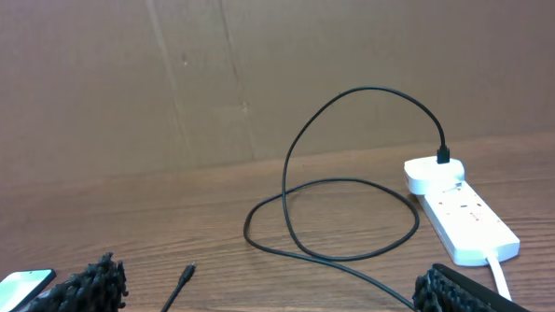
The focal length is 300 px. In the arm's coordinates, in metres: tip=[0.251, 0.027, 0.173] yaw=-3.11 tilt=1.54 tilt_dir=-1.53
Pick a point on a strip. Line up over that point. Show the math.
Strip: at (459, 210)
Going straight down, the gripper lands: below the picture
Gap right in the picture ≈ 0.183 m
Gap up in the picture ≈ 0.226 m
Picture right, in the arm's axes = (cos(yaw), sin(yaw)) = (cos(-3.11), sin(-3.11)) = (-1.000, -0.032)
Picture up, in the arm's axes = (-sin(yaw), cos(yaw)) = (0.032, -1.000)
Move = gap right · picture right + gap up · picture up = 0.183 · (-1.000, -0.032) + 0.226 · (0.032, -1.000) = (-0.176, -0.232) m
Goal = tip + move = (0.251, 0.027) + (-0.176, -0.232) = (0.075, -0.205) m
Distance to move = √((-0.176)² + (-0.232)²) = 0.291 m
Lined up already (within 0.02 m)? 0.291 ≥ 0.02, so no
